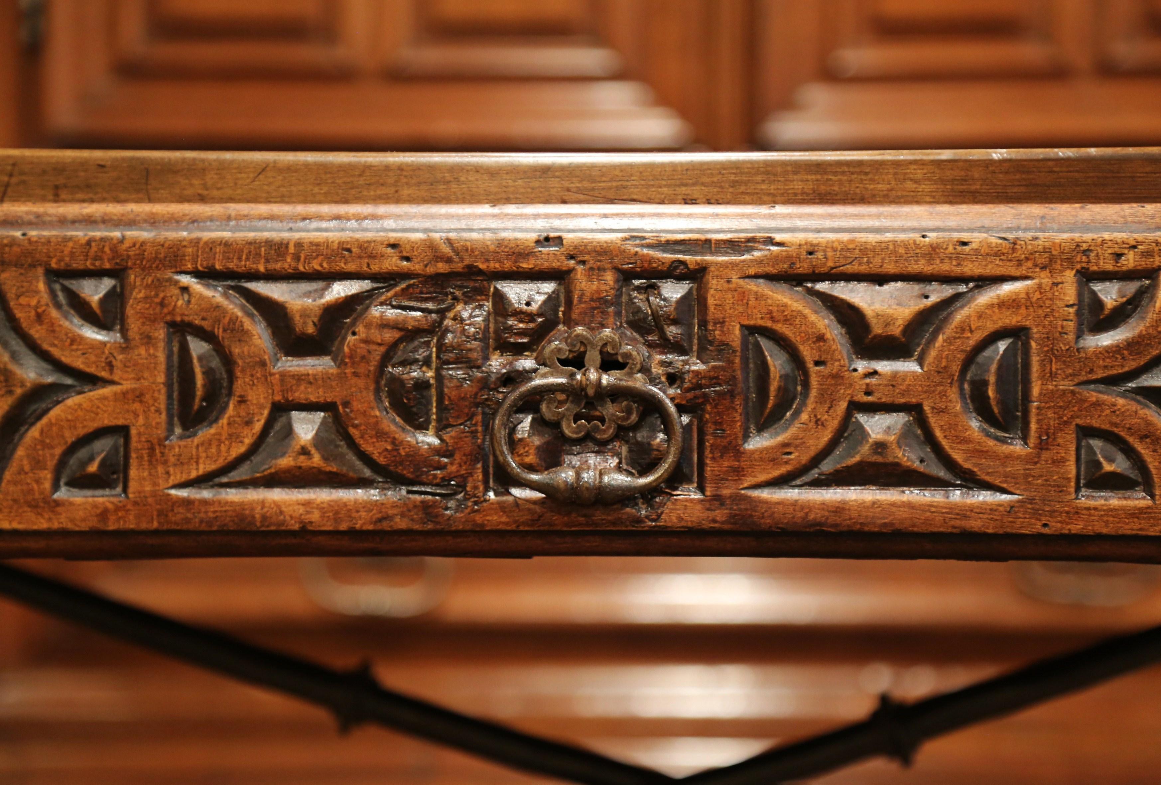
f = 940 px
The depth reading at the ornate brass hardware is 35.0 centimetres.
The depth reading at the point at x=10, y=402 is 35.2 centimetres.
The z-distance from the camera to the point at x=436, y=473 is 35.4 centimetres.
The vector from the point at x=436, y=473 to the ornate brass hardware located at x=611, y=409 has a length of 7.0 centimetres.
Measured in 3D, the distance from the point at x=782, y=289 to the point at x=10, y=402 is 29.1 centimetres.
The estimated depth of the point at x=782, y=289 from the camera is 35.0 centimetres.
